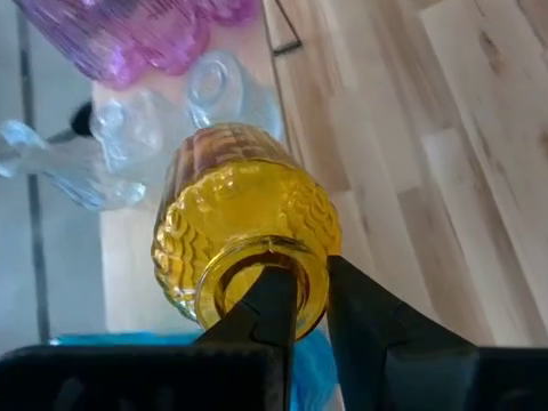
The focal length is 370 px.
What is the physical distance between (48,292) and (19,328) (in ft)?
0.77

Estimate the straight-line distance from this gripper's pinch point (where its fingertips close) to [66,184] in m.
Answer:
0.25

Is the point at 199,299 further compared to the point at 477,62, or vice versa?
the point at 477,62

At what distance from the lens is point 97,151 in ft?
0.92

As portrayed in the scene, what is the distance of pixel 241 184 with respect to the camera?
106 mm

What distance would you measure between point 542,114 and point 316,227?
36.7cm

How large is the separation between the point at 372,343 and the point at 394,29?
448 mm

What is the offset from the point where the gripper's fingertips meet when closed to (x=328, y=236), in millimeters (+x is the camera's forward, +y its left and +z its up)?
(2, -4, 11)

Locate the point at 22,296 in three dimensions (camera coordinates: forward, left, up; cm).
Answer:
(178.0, 120.9, -43.7)

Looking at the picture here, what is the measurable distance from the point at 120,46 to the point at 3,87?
93.25 inches

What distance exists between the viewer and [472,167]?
374 millimetres

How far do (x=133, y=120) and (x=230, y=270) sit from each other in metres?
0.20

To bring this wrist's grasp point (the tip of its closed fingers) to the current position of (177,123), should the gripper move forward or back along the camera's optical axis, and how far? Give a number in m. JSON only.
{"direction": "forward", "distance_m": 0.169}

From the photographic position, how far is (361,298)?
0.08 m

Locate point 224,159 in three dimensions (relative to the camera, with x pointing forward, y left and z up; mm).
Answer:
(112, 15, 14)

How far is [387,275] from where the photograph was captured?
1.269 ft

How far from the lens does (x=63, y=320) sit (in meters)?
1.66

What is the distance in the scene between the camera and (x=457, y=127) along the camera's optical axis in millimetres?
386

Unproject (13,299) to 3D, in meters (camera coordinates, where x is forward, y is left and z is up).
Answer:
(1.799, 1.266, -0.459)

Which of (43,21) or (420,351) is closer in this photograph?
(420,351)

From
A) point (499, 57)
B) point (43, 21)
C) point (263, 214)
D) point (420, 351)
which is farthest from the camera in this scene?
point (499, 57)

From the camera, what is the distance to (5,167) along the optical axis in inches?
9.82

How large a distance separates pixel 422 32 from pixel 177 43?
0.28 m

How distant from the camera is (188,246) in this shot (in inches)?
4.14

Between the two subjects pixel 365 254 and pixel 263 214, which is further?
pixel 365 254

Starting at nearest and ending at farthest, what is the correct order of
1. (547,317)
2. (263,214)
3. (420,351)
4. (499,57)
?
(420,351)
(263,214)
(547,317)
(499,57)

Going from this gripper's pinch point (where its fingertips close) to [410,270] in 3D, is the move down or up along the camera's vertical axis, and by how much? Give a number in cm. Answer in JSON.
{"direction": "down", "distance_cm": 4.7}
